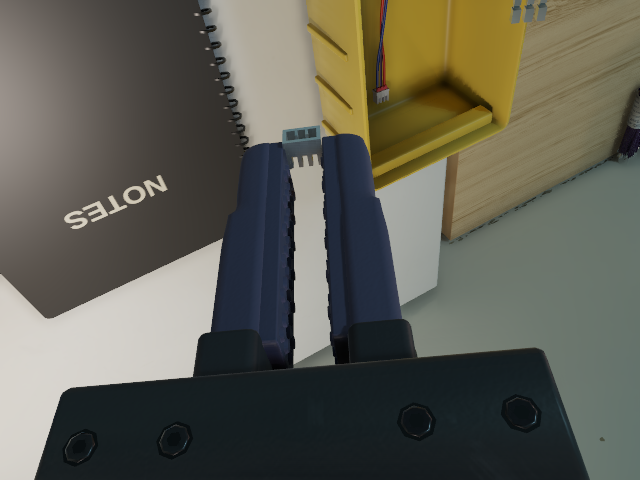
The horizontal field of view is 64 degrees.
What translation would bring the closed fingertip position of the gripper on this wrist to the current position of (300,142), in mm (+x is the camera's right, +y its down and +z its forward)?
(-1, -4, -9)

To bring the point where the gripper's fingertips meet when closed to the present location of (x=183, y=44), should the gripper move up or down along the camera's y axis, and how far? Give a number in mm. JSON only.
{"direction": "up", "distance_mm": 70}

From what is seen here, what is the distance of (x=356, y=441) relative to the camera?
6.4 cm

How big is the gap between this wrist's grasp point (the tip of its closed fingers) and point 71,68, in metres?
0.146

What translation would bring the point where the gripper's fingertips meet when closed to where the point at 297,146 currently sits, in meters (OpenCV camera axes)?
(-0.002, -0.003, -0.008)

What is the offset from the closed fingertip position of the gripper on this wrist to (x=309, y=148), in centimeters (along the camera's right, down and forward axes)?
(0.1, -0.3, -0.8)

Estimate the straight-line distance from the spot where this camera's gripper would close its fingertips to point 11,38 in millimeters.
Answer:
150

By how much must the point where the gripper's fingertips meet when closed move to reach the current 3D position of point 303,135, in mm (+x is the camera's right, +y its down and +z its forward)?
(-1, -6, -5)

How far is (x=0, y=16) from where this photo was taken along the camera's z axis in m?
0.194

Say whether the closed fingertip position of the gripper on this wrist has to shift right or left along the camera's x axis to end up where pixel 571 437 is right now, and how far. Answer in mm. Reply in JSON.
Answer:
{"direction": "right", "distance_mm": 33}

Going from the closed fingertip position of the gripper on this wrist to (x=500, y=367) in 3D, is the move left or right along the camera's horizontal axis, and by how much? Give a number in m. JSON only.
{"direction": "right", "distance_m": 0.027}

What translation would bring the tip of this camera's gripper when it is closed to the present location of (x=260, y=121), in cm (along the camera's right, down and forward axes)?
(-3.1, -5.0, 16.7)

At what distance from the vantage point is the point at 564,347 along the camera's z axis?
1.603ft

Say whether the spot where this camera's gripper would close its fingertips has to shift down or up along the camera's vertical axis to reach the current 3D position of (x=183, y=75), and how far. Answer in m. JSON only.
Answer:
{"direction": "up", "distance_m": 0.059}

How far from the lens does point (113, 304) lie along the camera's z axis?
33.2cm

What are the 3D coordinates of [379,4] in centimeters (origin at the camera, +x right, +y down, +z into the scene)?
(3.3, -12.9, 27.9)

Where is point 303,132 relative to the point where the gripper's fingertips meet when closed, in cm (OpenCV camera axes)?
(-0.1, -0.7, -0.6)
